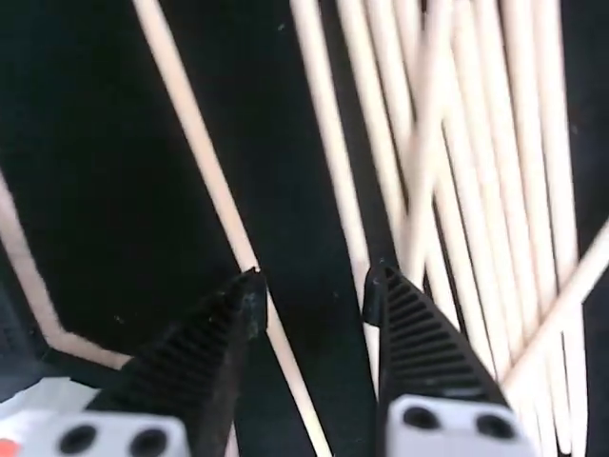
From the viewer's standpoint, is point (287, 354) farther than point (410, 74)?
Yes

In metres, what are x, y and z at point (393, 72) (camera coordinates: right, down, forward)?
(0.020, -0.041, 0.112)

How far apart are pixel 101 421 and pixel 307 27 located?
0.097m

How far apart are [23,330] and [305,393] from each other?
0.339 feet

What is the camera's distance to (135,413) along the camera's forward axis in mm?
79

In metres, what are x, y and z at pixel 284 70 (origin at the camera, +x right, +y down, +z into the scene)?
(-0.008, -0.042, 0.113)

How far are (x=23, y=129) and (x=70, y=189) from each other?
21mm

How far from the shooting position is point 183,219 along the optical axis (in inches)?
5.25

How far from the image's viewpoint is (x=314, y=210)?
0.131 meters

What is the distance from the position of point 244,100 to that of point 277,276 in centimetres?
5.7

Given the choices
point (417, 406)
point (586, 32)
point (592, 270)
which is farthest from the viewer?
point (592, 270)

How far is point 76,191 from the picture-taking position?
13.0cm

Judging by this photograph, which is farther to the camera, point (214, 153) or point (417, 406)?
point (214, 153)

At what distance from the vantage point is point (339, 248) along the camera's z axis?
0.138 meters

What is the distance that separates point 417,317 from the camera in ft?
0.348

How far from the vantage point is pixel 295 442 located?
0.591ft

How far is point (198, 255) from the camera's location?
13.9 centimetres
